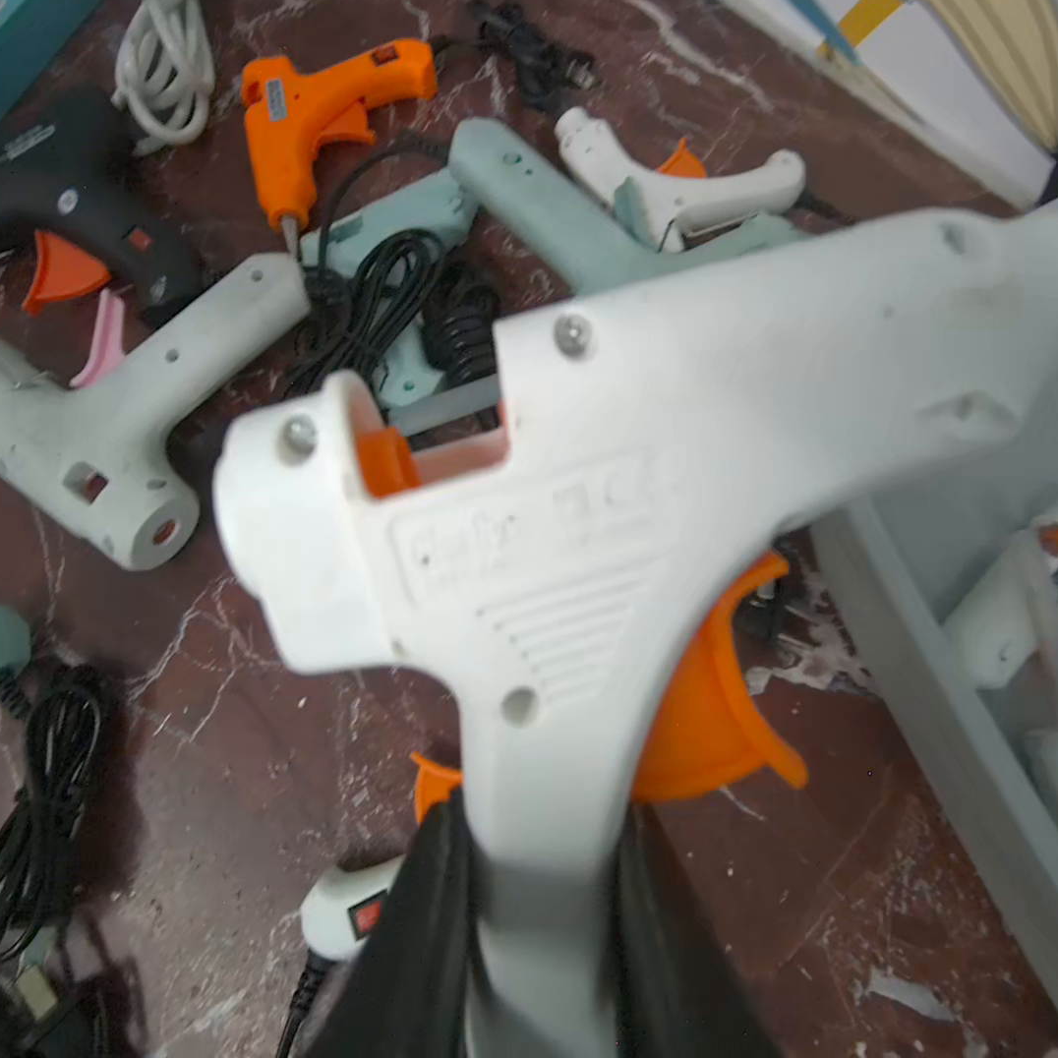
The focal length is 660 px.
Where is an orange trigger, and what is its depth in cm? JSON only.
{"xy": [71, 273], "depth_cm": 33.2}
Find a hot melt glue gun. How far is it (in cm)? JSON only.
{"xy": [529, 576], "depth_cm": 7.4}
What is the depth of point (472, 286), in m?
0.318
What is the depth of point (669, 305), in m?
0.076
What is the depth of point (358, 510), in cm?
7.2
